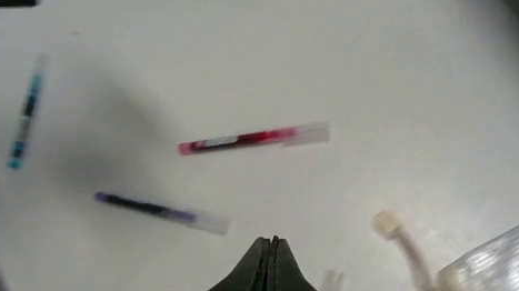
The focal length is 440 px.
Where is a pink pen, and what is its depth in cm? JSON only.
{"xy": [306, 133], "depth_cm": 37.8}
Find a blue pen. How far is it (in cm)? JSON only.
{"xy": [35, 93], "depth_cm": 49.0}
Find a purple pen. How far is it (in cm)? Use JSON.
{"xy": [205, 221], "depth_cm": 37.9}
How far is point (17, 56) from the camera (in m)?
0.522
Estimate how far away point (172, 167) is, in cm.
40.8
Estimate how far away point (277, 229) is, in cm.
36.0
